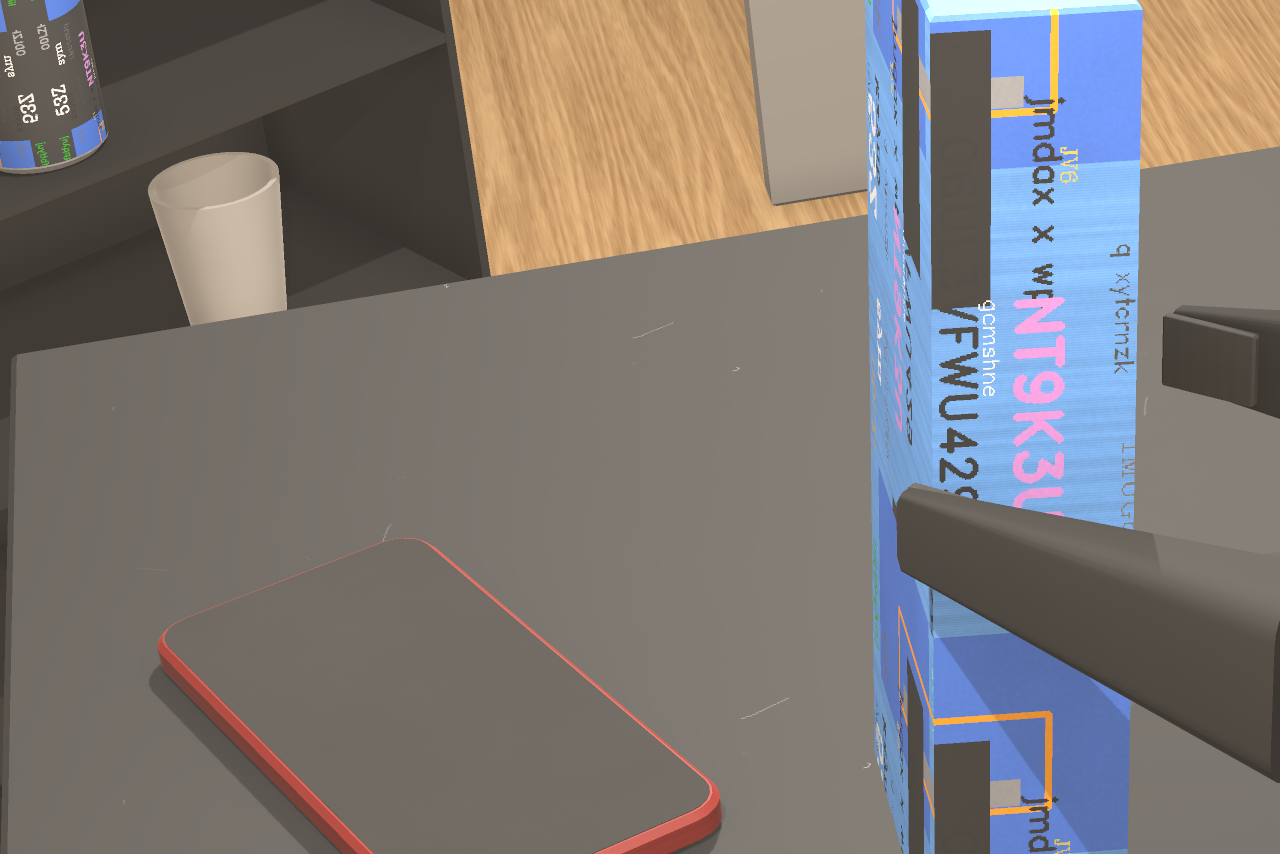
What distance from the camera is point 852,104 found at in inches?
125.41

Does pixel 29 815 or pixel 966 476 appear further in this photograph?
pixel 29 815

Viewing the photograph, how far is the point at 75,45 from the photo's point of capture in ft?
6.410

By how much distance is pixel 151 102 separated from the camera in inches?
80.03

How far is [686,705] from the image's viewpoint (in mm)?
927

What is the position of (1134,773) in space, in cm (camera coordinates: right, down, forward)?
(10.9, 7.6, 88.1)

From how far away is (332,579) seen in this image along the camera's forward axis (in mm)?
981

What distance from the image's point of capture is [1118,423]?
2.231ft

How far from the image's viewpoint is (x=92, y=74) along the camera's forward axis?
197.2cm

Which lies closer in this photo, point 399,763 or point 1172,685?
point 1172,685

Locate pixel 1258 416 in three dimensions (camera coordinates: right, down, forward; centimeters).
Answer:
(15.7, -0.3, 101.4)

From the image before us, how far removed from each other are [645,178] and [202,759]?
7.827 ft

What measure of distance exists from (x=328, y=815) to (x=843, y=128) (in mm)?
2337

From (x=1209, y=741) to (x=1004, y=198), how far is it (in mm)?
96

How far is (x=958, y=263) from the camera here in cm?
66.5

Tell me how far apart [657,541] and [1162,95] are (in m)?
2.384

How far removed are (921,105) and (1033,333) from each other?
0.043 m

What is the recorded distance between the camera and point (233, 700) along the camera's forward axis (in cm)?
93.7

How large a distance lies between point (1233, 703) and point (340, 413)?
0.479m

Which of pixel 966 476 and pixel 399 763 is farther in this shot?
pixel 399 763

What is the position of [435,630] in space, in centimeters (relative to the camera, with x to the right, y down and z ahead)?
(-4.9, 4.9, 95.4)

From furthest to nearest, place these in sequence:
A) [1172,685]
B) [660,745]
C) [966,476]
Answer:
[660,745]
[966,476]
[1172,685]

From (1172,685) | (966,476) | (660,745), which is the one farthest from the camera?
(660,745)
